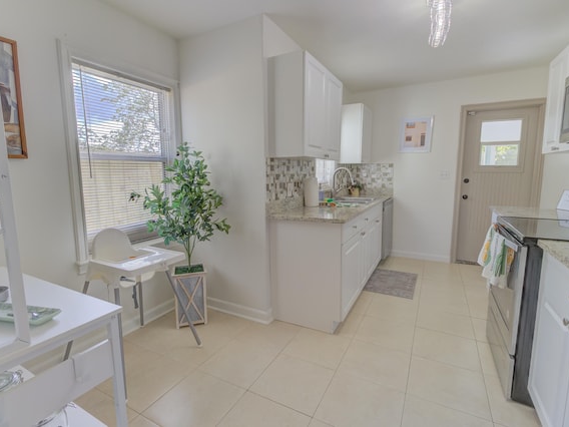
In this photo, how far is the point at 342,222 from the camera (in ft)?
6.99

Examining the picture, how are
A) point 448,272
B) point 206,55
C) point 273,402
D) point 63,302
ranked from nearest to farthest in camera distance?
point 63,302, point 273,402, point 206,55, point 448,272

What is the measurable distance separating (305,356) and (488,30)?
2.88 m

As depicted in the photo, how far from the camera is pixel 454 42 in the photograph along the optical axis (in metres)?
2.64

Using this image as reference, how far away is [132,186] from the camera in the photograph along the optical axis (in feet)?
7.49

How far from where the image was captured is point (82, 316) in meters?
0.97

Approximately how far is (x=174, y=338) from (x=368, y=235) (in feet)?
6.46

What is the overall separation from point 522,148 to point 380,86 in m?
1.82

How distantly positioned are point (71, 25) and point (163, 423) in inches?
92.3

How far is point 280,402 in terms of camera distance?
62.9 inches

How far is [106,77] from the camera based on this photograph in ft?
6.73

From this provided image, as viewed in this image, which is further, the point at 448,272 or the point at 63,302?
the point at 448,272

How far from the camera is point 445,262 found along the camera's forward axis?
397cm

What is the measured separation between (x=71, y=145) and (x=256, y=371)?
183 cm

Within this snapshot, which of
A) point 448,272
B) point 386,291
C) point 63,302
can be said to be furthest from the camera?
point 448,272

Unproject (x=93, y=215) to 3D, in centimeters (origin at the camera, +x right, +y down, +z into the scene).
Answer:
(-134, 1, 205)

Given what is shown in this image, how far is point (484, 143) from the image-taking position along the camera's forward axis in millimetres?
3719

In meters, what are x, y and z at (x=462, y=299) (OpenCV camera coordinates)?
(1.70, 0.82, 2.90)

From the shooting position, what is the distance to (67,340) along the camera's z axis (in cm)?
88

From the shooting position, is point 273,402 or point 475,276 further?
point 475,276

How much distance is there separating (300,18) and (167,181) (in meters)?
1.56

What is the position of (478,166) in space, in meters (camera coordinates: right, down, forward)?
(2.41, -0.58, 3.77)

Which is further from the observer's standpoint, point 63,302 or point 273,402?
point 273,402
